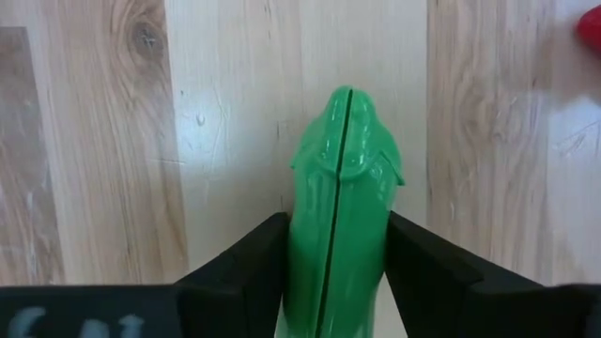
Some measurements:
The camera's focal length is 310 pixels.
Estimate the camera's range to the point at (462, 216).
A: 11.3 cm
B: 103.1 cm
C: 23.7 cm
D: 49.4 cm
A
Relative to the camera, is the point at (338, 203) farther off than the point at (571, 25)?
A: No
B: Yes
A
Guess how far the point at (196, 136) is from the lens.
A: 10.3 cm
B: 37.6 cm
C: 19.7 cm
A
please estimate depth for the point at (562, 142)
A: 1.2 cm
B: 2.5 cm
C: 11.2 cm
D: 5.3 cm
C
the camera and the point at (546, 210) less than 7.3 cm apart?
A: No
B: Yes
A
Depth of the point at (193, 175) from the viewer?
A: 2.2 cm
B: 4.8 cm
C: 10.5 cm
D: 1.0 cm
C
